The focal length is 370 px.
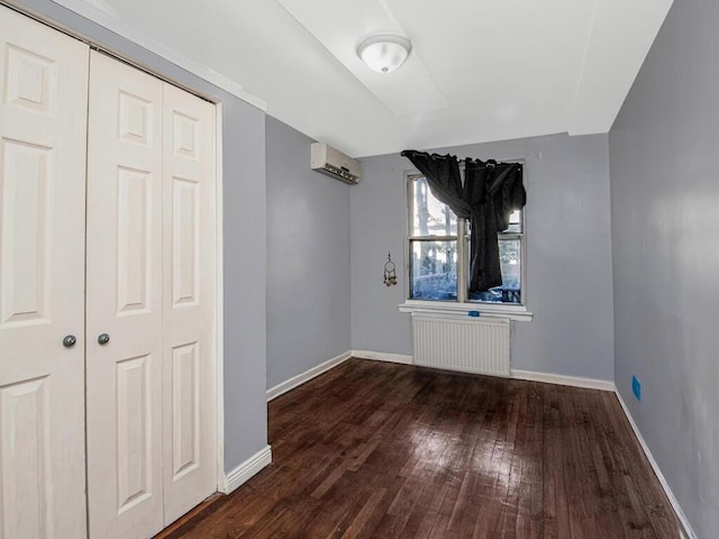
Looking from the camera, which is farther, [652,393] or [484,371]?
[484,371]

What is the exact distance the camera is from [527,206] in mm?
3969

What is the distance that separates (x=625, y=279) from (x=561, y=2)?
7.07 ft

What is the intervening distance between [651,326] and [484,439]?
4.31 feet

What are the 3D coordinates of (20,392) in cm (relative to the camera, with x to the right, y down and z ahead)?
(-116, 42, 128)

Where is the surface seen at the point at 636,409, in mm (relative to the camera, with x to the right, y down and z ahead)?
(2005, 1013, 2707)

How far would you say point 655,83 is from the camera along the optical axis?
84.4 inches

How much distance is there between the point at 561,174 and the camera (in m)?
3.81

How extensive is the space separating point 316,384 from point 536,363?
232 cm

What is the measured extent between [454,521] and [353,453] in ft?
2.73

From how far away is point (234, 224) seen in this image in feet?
6.86

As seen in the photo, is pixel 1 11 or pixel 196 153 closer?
pixel 1 11

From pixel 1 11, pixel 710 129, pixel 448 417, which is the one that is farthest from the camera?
pixel 448 417

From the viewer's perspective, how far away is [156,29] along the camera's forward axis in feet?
6.99

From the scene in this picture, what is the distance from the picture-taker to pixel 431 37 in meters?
2.19

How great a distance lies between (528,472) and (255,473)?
64.9 inches

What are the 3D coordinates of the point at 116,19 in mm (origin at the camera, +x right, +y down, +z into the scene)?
(-971, -998, 1492)

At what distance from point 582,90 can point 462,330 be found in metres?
2.45

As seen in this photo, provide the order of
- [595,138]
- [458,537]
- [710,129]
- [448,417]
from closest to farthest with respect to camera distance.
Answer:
[710,129]
[458,537]
[448,417]
[595,138]

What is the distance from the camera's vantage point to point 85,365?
146 cm

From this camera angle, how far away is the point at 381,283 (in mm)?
4699

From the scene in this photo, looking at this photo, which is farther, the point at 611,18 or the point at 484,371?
the point at 484,371

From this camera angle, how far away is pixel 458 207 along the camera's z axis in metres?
4.17
